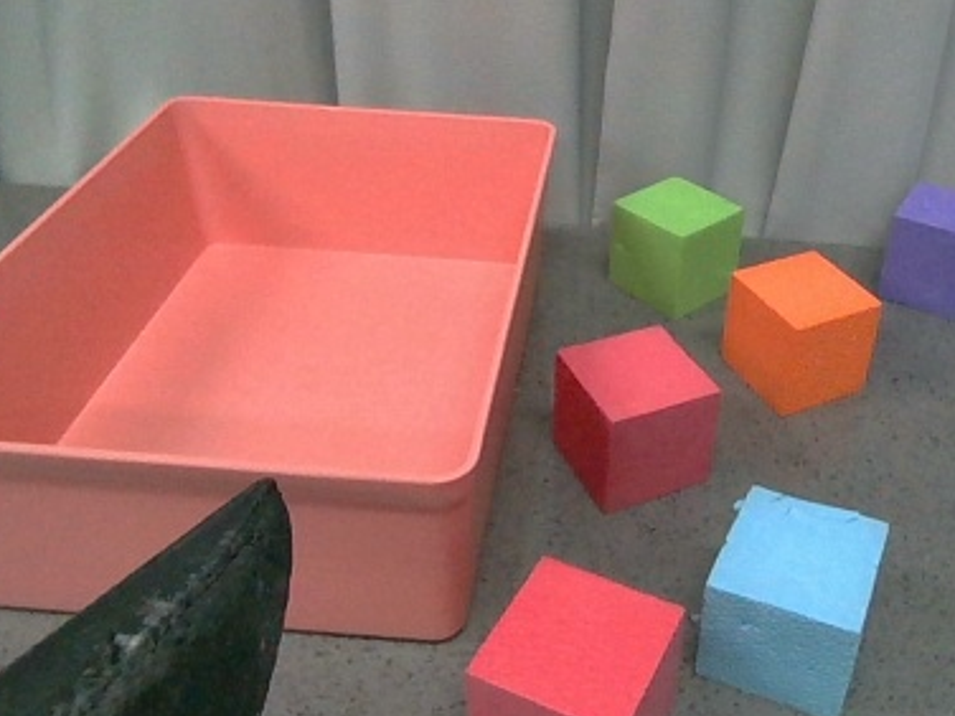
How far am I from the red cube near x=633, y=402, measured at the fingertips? roughly 37.0 cm
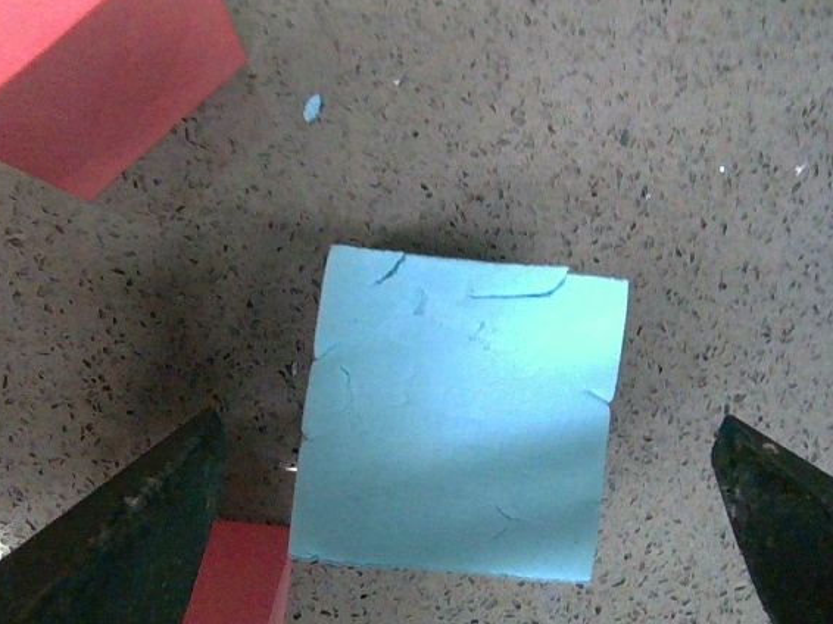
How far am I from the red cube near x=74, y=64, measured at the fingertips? roughly 10.1 cm
